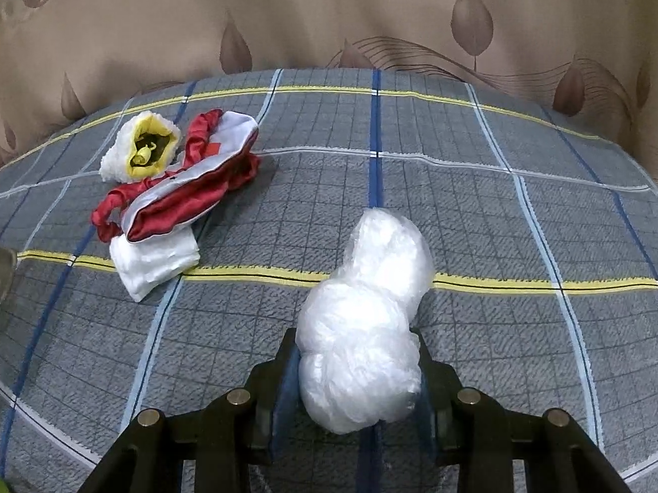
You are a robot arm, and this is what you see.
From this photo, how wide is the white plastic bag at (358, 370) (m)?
0.04 m
